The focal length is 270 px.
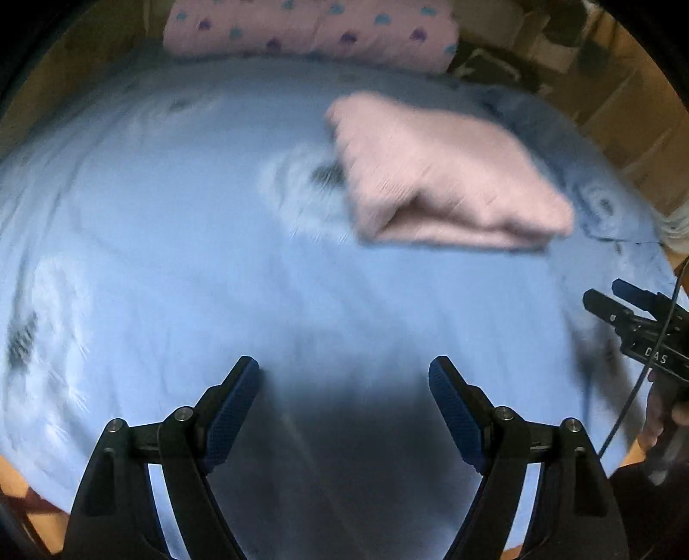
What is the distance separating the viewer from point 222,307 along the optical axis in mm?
150

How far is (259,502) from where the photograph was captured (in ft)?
0.330

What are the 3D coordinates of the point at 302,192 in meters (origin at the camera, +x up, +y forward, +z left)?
(0.084, 0.214, 0.033)

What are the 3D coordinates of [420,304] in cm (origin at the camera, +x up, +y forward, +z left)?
(-0.8, 17.6, -5.3)

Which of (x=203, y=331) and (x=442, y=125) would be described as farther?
(x=442, y=125)

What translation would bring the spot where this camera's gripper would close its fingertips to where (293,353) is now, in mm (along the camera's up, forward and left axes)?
(0, 15, 27)

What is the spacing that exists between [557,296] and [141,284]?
0.363 metres

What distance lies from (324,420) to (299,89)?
472mm

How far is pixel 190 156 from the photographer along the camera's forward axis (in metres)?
0.222

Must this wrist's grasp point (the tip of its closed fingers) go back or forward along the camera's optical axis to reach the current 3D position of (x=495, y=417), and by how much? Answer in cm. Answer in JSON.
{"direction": "back", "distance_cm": 6.1}

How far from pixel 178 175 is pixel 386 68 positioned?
2.242 ft

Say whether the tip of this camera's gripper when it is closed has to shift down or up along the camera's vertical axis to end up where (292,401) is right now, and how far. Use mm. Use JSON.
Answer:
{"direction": "down", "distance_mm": 23}

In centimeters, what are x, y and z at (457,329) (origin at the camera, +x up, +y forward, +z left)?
(-2.6, 17.1, -8.0)

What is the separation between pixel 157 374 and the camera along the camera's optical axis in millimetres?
119

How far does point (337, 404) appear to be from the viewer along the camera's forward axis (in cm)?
13.6

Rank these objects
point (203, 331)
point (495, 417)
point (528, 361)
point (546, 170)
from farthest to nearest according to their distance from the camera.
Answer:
point (546, 170), point (528, 361), point (203, 331), point (495, 417)

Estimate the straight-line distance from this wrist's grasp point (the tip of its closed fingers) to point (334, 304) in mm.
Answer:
45

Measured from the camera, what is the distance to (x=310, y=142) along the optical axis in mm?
257

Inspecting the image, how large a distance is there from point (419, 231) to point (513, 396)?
0.463 feet

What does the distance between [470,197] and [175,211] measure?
23.4 centimetres

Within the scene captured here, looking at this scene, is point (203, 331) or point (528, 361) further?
point (528, 361)

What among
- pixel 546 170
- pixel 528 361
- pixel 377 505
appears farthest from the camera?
pixel 546 170

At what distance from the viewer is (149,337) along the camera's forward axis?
0.128 meters

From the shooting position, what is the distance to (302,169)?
230 mm

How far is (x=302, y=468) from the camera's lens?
0.115 m

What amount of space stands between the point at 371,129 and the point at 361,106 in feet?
0.146

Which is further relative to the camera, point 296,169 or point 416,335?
point 296,169
